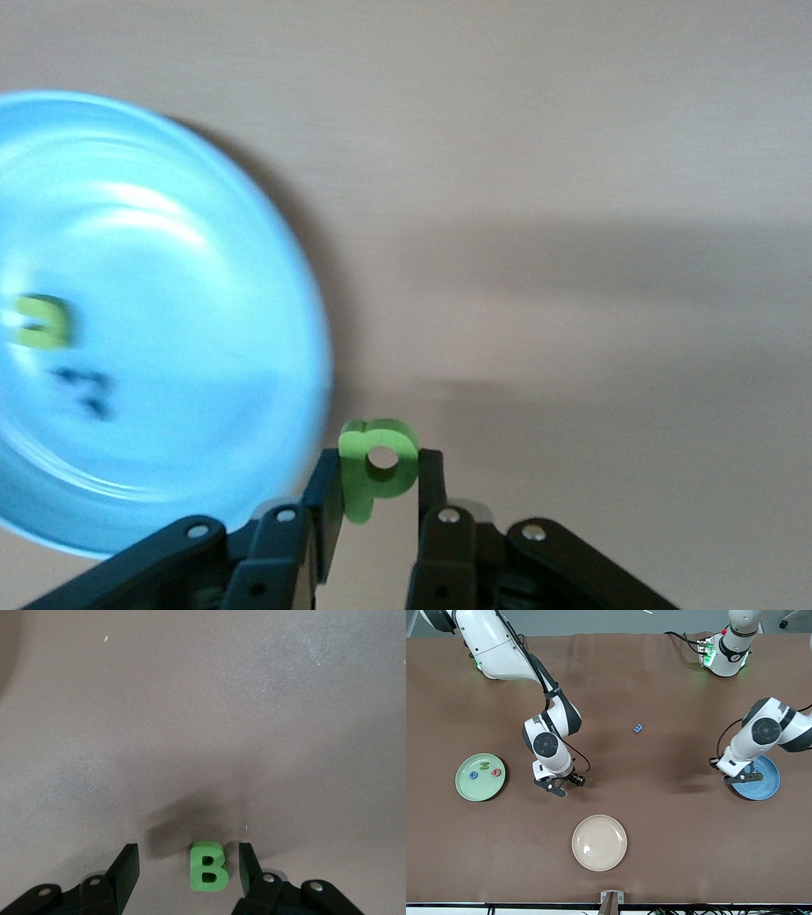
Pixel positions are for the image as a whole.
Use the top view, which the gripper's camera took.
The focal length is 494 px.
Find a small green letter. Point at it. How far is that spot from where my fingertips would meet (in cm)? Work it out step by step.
Where the fingertips would meet: at (379, 497), depth ≈ 16.4 cm
Small green letter: at (41, 320), depth ≈ 21.6 cm
Ahead = object depth - fingertip depth = 21.6 - 16.4 = 5.2 cm
Right of the fingertips ≈ -15.3 cm
Down from the fingertips ≈ -5.8 cm
Straight-line distance = sqrt(ahead^2 + right^2 + down^2) = sqrt(5.2^2 + (-15.3)^2 + (-5.8)^2) = 17.2 cm
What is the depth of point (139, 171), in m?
0.200
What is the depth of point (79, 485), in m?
0.234
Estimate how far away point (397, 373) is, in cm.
21.8
